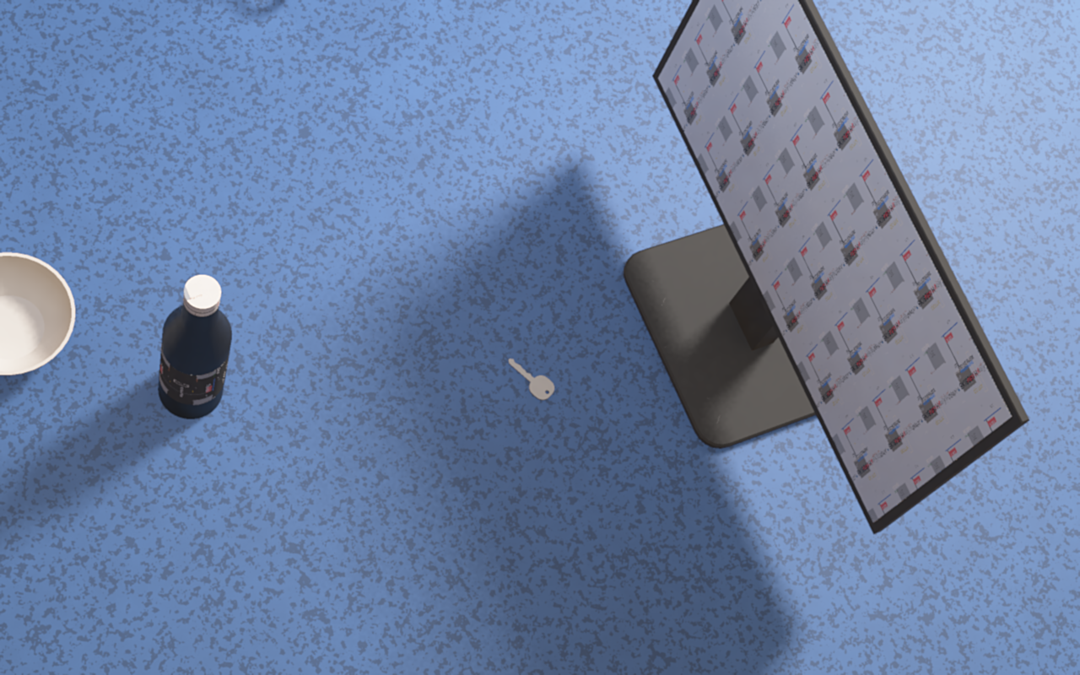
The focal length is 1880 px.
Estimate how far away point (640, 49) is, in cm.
200.9
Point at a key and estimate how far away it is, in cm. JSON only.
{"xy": [536, 383], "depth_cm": 183.5}
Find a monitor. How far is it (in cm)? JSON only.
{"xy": [812, 267], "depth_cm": 170.1}
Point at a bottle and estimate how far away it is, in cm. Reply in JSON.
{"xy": [195, 352], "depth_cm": 161.2}
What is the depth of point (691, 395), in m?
1.857
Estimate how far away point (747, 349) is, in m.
1.890
